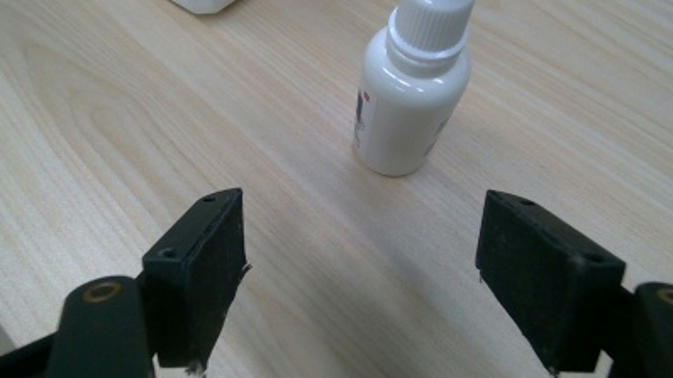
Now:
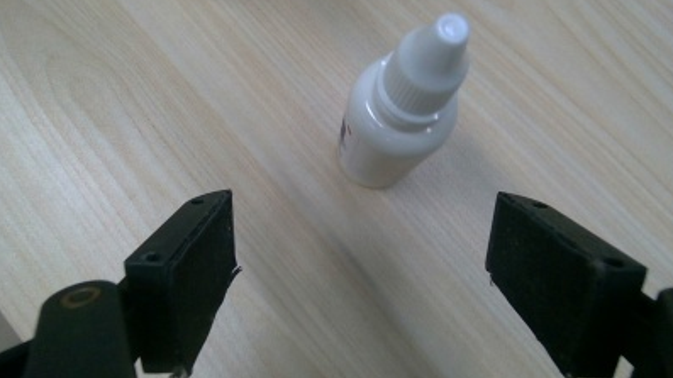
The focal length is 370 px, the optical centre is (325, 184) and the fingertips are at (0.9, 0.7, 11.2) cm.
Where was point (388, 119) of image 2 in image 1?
[403, 66]
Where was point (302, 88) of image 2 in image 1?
[312, 95]
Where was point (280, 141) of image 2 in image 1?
[296, 143]
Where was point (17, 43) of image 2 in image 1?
[44, 84]
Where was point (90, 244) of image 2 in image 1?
[109, 262]
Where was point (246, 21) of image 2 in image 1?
[254, 43]
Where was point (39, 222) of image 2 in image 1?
[58, 245]
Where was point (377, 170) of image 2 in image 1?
[397, 143]
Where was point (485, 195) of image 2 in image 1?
[512, 176]
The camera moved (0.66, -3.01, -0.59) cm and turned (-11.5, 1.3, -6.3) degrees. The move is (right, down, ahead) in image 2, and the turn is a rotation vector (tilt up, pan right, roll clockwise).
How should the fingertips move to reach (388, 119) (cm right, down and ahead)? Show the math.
Same point in image 1: (403, 66)
Lens distortion: small
Corrected for the turn = (403, 66) rotated by (11.5, -1.3, 6.3) degrees = (419, -12)
Disparity in y = -12 - 119 = -131 px
Pixels from centre = -12 - 184 = -196 px
Depth = (focal length · move down - pixels from centre · move ahead) / disparity = (370 · (-3.01) - (-196) · (-0.59)) / (-131) = (-1113.7 - 115.64) / (-131) = -1229.34 / (-131) = 9.4 cm
Right of the camera = (x - centre x) · depth / focal length = (388 - 325) · 9.4 / 370 = 1.6 cm
Down from the camera = (y - centre y) · depth / focal length = (119 - 184) · 9.4 / 370 = -1.7 cm
From the fingertips = (right, down, depth) - fingertips = (1.6, -1.7, 9.4) - (0.9, 0.7, 11.2) = (0.7, -2.4, -1.8) cm
Would the fingertips close on that exact spot? no
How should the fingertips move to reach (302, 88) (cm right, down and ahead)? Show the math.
Same point in image 1: (312, 95)
Lens distortion: small
Corrected for the turn = (312, 95) rotated by (11.5, -1.3, 6.3) degrees = (317, 10)
Disparity in y = 10 - 88 = -78 px
Pixels from centre = 10 - 184 = -174 px
Depth = (focal length · move down - pixels from centre · move ahead) / disparity = (370 · (-3.01) - (-174) · (-0.59)) / (-78) = (-1113.7 - 102.66) / (-78) = -1216.36 / (-78) = 15.6 cm
Right of the camera = (x - centre x) · depth / focal length = (302 - 325) · 15.6 / 370 = -1.0 cm
Down from the camera = (y - centre y) · depth / focal length = (88 - 184) · 15.6 / 370 = -4.0 cm
From the fingertips = (right, down, depth) - fingertips = (-1.0, -4.0, 15.6) - (0.9, 0.7, 11.2) = (-1.9, -4.7, 4.4) cm
Would the fingertips close on that exact spot? no
